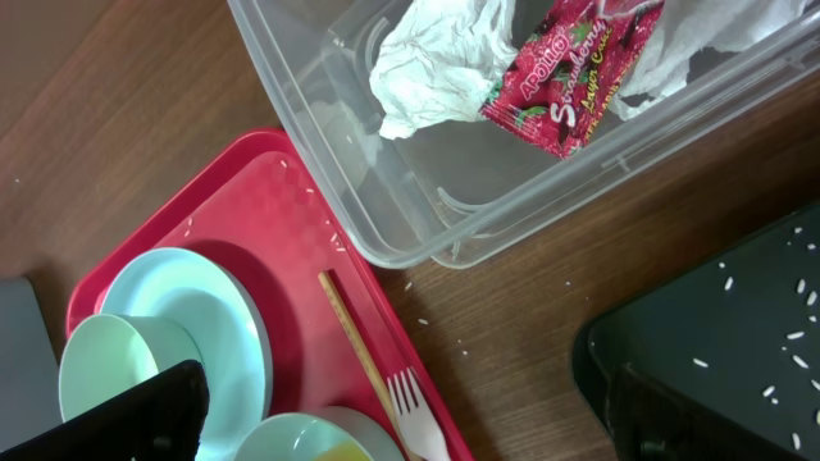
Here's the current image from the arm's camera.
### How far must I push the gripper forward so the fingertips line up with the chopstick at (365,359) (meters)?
0.139 m.

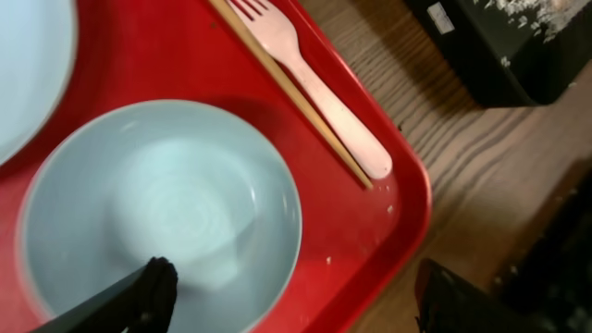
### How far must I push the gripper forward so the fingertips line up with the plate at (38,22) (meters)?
0.105 m.

